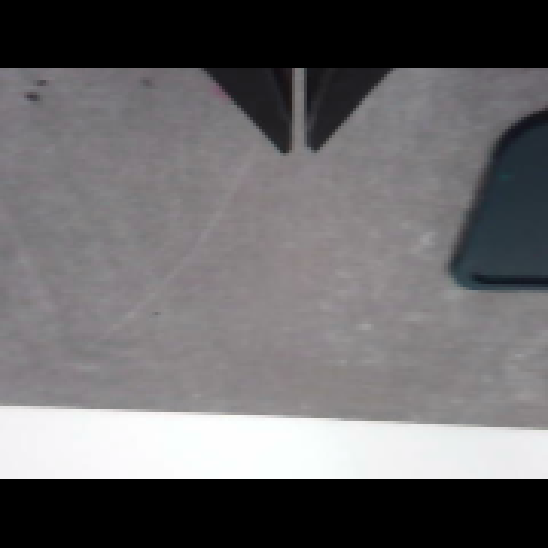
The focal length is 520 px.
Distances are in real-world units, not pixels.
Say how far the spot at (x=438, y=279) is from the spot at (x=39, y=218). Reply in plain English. The spot at (x=438, y=279) and the spot at (x=39, y=218) are 28.4 centimeters apart.
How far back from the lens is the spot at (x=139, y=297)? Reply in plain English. The camera sees the spot at (x=139, y=297) at a depth of 44.1 centimeters.
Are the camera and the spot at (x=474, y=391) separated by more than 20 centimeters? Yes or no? yes
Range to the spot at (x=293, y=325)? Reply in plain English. By my estimate, the spot at (x=293, y=325) is 46.7 centimeters from the camera.
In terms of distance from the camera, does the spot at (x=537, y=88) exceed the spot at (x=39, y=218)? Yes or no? no
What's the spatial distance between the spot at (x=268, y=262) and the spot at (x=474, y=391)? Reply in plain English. The distance of the spot at (x=268, y=262) from the spot at (x=474, y=391) is about 32.4 centimeters.
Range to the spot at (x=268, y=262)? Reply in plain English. Looking through the camera, the spot at (x=268, y=262) is about 38.1 centimeters away.
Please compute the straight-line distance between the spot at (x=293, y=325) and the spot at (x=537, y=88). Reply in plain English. Going straight from the spot at (x=293, y=325) to the spot at (x=537, y=88) covers 28.7 centimeters.
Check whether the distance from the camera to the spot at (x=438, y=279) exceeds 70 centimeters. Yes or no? no
